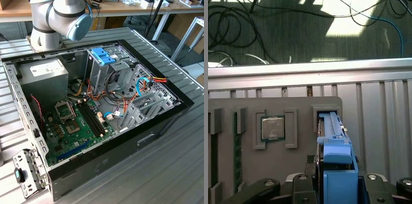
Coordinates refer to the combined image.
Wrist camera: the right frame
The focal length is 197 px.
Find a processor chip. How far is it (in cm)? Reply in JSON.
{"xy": [273, 127], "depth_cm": 29.1}
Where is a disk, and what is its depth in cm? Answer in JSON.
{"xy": [336, 156], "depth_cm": 12.0}
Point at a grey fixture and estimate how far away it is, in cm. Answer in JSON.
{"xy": [225, 110], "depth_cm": 29.3}
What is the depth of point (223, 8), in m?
1.133
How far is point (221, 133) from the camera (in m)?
0.292
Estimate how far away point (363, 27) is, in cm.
120.5
